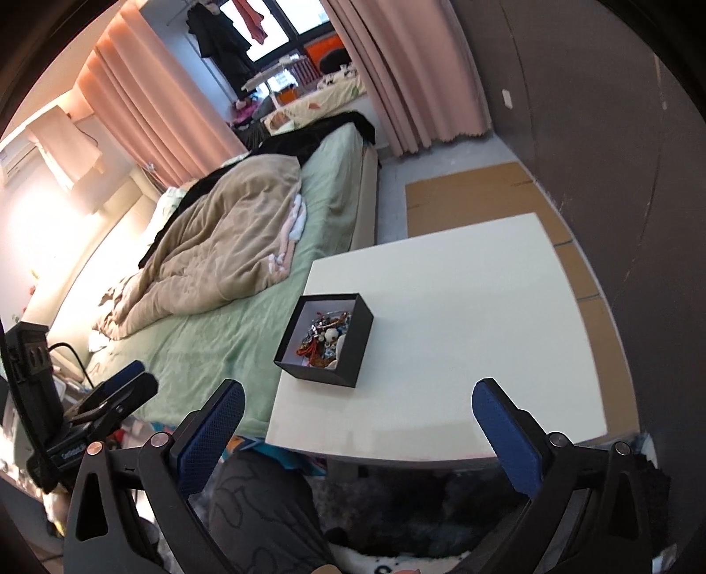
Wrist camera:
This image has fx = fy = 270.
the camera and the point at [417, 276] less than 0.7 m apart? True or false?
true

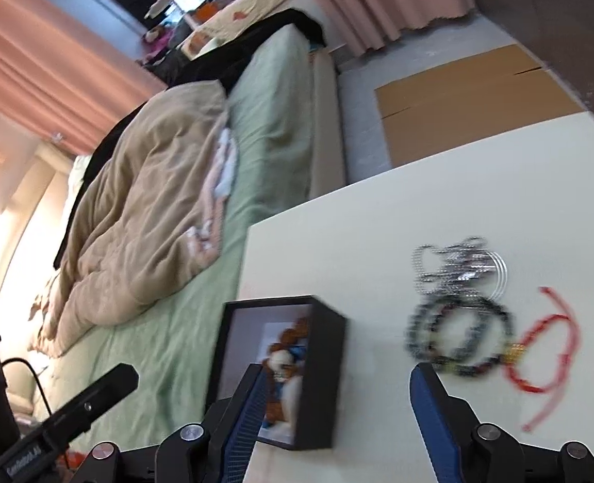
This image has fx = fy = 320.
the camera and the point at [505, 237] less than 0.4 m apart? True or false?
true

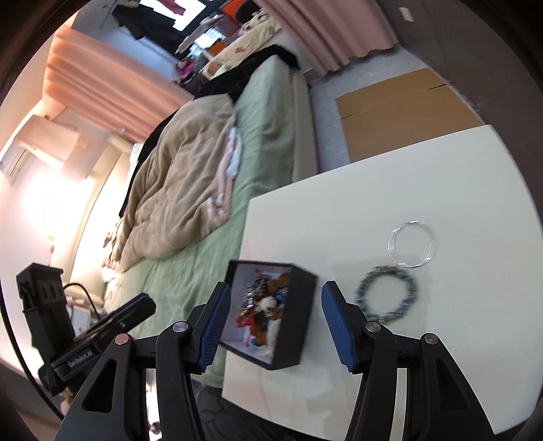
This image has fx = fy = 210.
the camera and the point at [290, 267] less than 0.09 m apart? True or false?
false

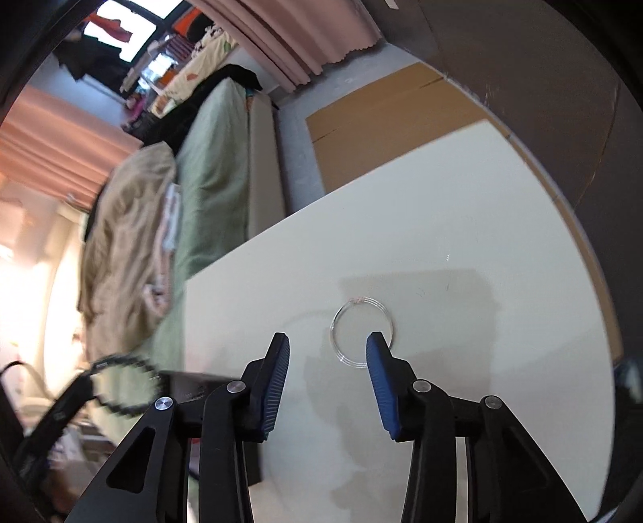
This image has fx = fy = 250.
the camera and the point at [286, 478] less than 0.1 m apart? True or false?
false

